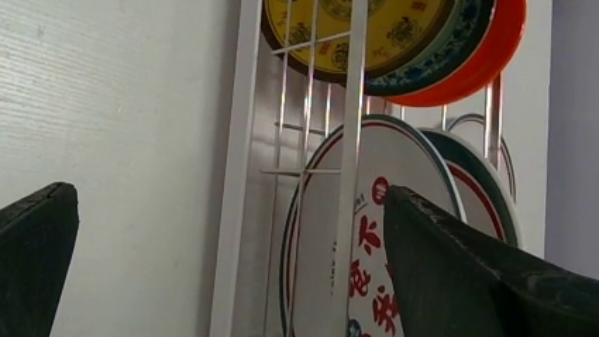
Input: In normalised coordinates running from -1 at the left edge to +1 at the right edge, is the orange plate at pixel <485, 65>'s horizontal coordinate negative or positive?
Output: positive
Input: Drag the orange plate at pixel <485, 65> horizontally toward the nearest side edge of the frame. Which of its sides is at the back, left or right?
Output: left
